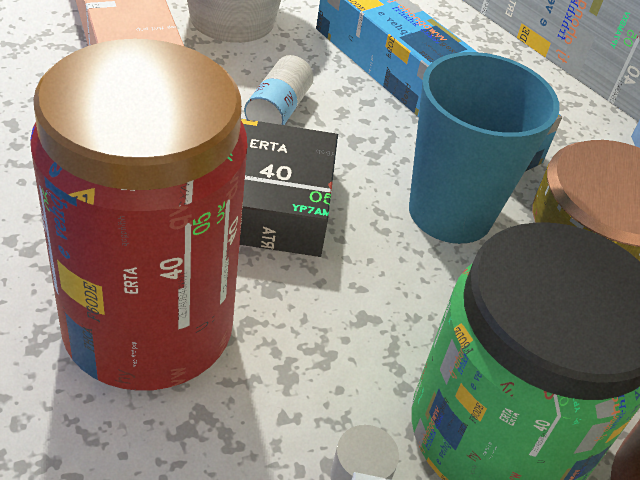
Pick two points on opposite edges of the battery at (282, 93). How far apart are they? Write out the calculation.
Actual size ≈ 2.4 cm
Opposite edges: (263, 81), (297, 104)
Size in pixels = √((297 - 263)² + (104 - 81)²) = 41 px
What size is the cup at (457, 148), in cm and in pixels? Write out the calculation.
Actual size ≈ 10.0 cm
Opposite edges: (414, 221), (511, 60)
Size in pixels = √((511 - 414)² + (221 - 60)²) = 188 px
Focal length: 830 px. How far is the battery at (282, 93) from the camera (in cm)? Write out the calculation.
Depth = focal length × actual size / size in pixels = 830 × 2.4 / 41 = 48.6 cm
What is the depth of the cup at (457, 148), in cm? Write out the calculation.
Depth = focal length × actual size / size in pixels = 830 × 10.0 / 188 = 44.1 cm
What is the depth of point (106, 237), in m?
0.293
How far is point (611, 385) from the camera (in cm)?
28.3
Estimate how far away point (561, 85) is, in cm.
57.9
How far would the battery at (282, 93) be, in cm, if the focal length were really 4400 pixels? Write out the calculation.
Depth = focal length × actual size / size in pixels = 4400 × 2.4 / 41 = 257.6 cm
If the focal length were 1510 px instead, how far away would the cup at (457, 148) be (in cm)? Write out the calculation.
Depth = focal length × actual size / size in pixels = 1510 × 10.0 / 188 = 80.3 cm
